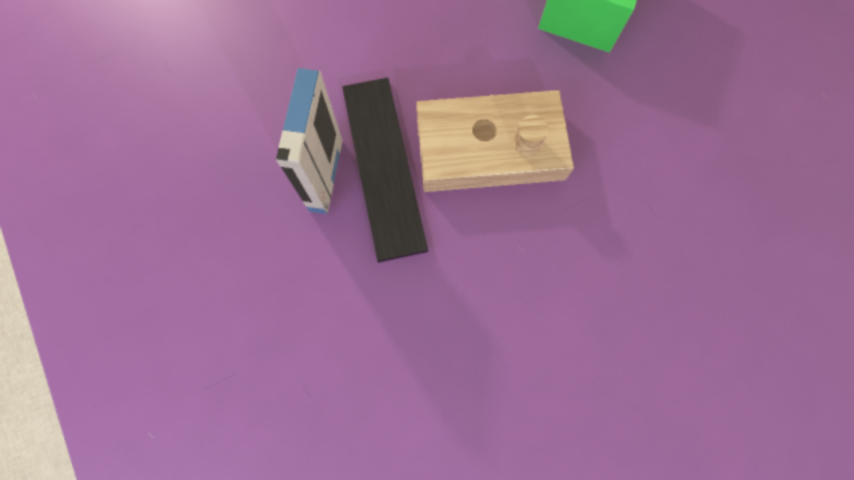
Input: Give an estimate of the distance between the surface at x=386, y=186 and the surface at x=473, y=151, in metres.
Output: 0.056 m
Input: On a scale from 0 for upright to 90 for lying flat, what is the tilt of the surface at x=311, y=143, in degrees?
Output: 0 deg
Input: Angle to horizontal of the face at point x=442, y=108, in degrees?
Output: 0 deg
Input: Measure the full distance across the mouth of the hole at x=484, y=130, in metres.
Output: 0.015 m
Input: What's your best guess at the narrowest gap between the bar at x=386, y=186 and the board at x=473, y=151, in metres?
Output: 0.006 m
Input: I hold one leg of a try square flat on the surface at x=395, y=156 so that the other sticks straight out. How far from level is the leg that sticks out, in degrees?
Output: 90 deg
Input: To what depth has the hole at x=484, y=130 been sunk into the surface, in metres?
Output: 0.006 m
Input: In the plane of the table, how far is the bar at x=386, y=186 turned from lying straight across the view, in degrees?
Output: 77 deg
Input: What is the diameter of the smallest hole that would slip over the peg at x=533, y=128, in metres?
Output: 0.017 m
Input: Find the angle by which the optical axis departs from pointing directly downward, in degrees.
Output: 16 deg
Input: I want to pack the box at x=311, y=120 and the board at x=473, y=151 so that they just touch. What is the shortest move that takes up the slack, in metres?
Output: 0.048 m
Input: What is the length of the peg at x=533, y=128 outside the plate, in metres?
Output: 0.019 m
